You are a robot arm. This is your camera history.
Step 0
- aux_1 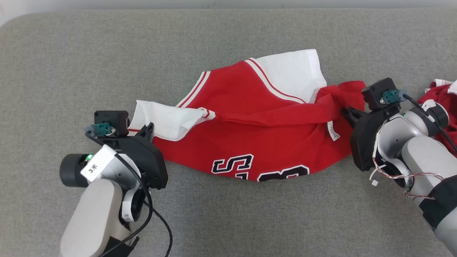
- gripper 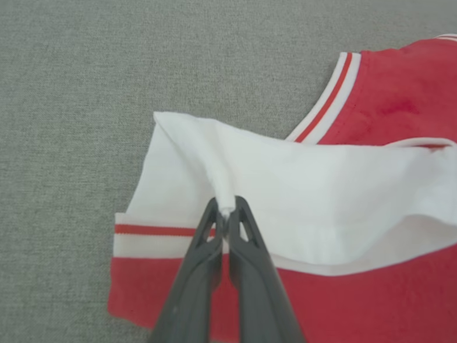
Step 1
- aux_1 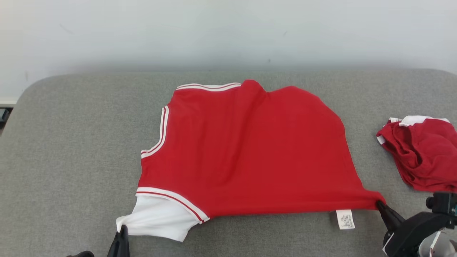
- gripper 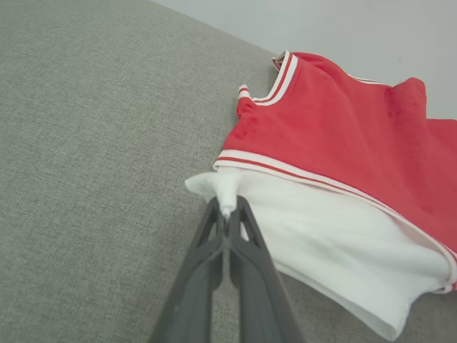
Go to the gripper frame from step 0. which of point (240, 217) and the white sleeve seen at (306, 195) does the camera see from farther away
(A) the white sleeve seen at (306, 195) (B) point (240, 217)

(A) the white sleeve seen at (306, 195)

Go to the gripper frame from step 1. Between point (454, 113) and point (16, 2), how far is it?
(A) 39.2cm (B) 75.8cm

(B) 75.8cm

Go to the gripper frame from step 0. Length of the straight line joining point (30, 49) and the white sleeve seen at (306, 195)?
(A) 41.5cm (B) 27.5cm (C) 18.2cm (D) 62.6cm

(C) 18.2cm

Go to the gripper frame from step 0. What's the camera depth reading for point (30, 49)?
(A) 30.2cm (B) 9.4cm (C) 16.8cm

(C) 16.8cm

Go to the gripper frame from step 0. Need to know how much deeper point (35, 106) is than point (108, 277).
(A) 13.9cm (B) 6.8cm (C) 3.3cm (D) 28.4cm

(C) 3.3cm

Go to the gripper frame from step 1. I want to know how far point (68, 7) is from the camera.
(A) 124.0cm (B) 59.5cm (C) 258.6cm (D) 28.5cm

(D) 28.5cm

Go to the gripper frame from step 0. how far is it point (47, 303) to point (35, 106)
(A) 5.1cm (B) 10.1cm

(B) 10.1cm

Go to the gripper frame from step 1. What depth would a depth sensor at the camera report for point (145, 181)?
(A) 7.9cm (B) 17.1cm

(B) 17.1cm

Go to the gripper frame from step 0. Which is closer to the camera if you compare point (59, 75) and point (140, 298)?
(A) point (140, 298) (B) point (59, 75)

(A) point (140, 298)

